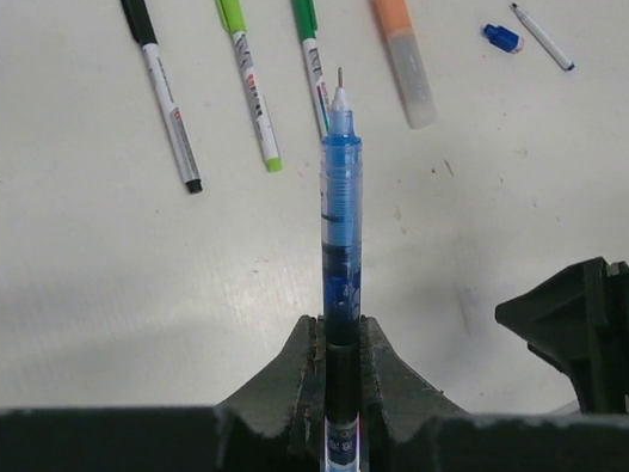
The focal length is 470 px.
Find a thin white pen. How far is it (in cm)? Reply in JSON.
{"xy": [543, 37], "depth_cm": 44.7}
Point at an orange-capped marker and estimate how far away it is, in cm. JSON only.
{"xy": [402, 50], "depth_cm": 37.2}
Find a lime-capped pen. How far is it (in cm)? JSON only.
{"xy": [247, 74], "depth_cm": 32.6}
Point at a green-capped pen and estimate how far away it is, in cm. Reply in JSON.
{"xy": [312, 56], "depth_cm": 34.7}
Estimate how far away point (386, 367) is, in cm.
9.9
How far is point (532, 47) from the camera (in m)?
0.449
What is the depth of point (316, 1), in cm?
36.1
